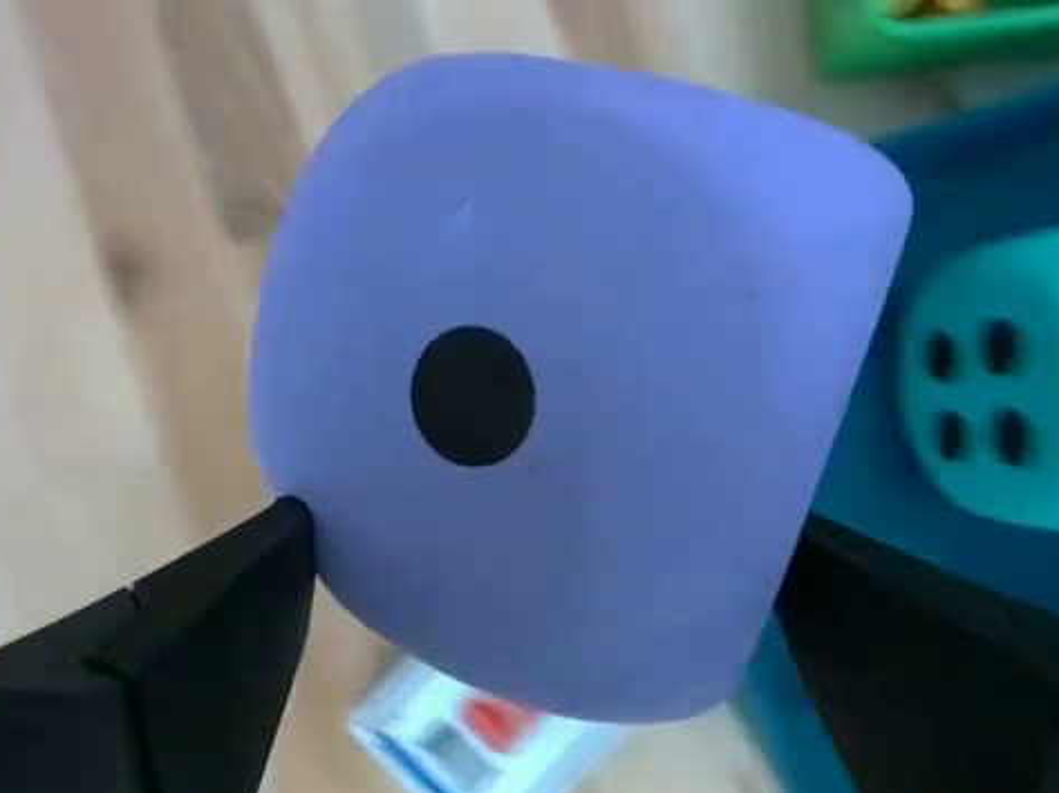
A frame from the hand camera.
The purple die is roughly 7 cm across.
